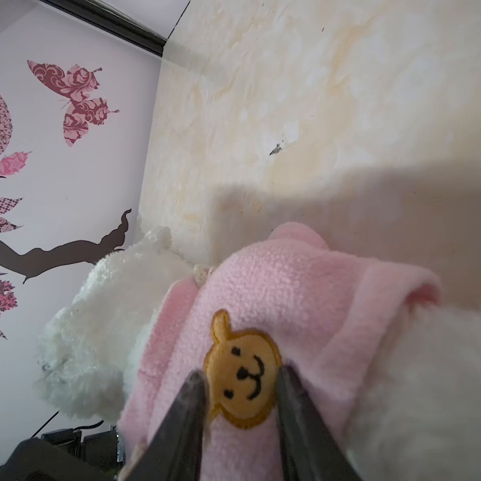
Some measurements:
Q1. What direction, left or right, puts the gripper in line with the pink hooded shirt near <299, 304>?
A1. right

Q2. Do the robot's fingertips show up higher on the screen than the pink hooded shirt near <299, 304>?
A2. no

